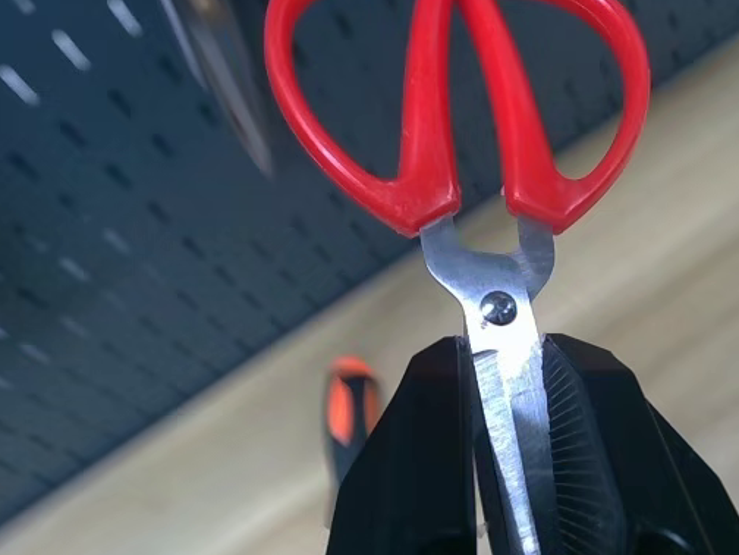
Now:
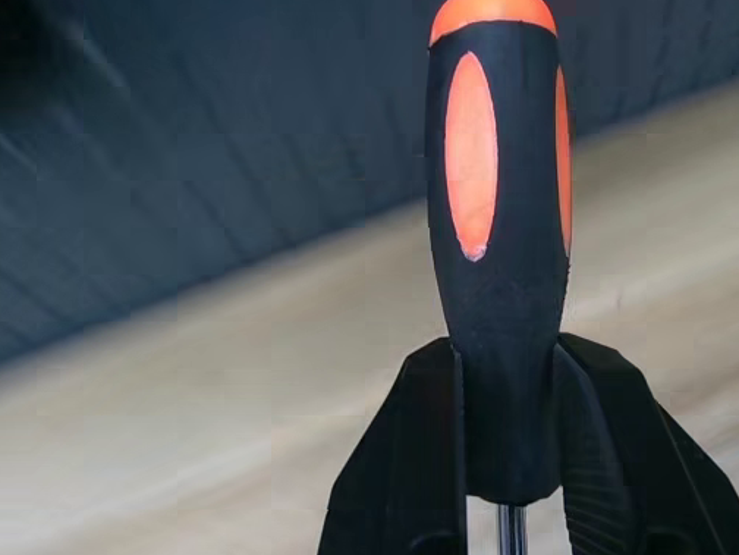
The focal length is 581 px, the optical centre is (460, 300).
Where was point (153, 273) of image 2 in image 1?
[106, 426]
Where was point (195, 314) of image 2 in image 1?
[148, 454]
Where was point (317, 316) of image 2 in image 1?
[242, 438]
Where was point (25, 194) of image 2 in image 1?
out of view
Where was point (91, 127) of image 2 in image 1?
[11, 326]
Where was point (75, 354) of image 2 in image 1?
[55, 509]
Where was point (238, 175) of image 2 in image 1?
[150, 332]
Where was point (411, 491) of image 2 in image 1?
on the gripper
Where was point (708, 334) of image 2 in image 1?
hidden
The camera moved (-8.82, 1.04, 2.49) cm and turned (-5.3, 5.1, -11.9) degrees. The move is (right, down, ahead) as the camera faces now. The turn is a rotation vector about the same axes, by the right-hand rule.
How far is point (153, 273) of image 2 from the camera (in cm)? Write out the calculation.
In image 1: (106, 426)
Lens distortion: small
Corrected for the turn = (106, 426) rotated by (5.3, -5.1, 11.9) degrees = (21, 292)
Disparity in x = 21 - 153 = -132 px
Pixels from centre = 21 - 460 = -439 px
Depth = (focal length · move right - pixels from centre · move ahead) / disparity = (581 · (-8.82) - (-439) · 2.49) / (-132) = (-5124.42 - (-1093.11)) / (-132) = -4031.31 / (-132) = 30.5 cm
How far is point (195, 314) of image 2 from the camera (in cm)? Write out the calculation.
In image 1: (148, 454)
Lens distortion: small
Corrected for the turn = (148, 454) rotated by (5.3, -5.1, 11.9) degrees = (63, 330)
Disparity in x = 63 - 195 = -132 px
Pixels from centre = 63 - 460 = -397 px
Depth = (focal length · move right - pixels from centre · move ahead) / disparity = (581 · (-8.82) - (-397) · 2.49) / (-132) = (-5124.42 - (-988.53)) / (-132) = -4135.89 / (-132) = 31.3 cm
